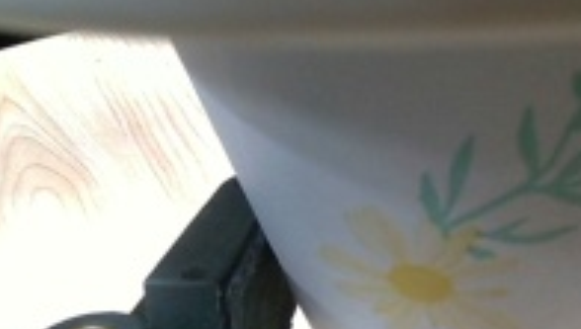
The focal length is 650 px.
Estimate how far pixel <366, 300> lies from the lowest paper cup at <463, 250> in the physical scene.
They're about 1.4 cm apart.
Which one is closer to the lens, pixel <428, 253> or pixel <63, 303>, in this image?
Pixel <428, 253> is the nearer one.
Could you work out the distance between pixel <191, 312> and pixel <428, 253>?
Best guess: 2.8 cm.
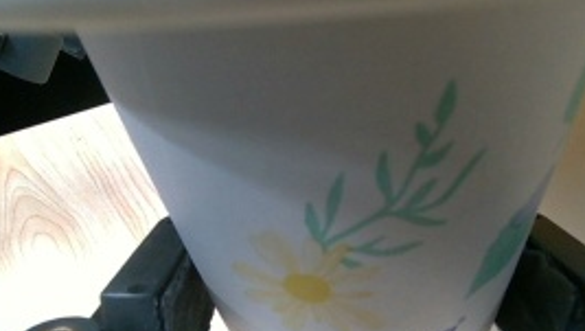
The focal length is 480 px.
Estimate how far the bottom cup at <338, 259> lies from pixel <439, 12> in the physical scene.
They're about 3.0 cm apart.
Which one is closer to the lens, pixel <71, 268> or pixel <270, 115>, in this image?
Pixel <270, 115> is the nearer one.
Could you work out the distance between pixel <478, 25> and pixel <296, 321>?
Best guess: 4.4 cm.
